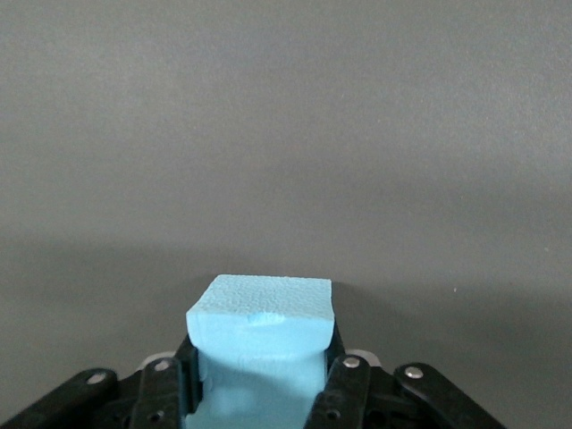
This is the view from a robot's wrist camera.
Prompt: Depth reading at the blue block? Answer in a sentence.
Response: The camera is 133mm from the blue block.

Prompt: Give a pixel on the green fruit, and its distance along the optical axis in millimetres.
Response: The camera can't see the green fruit from here.

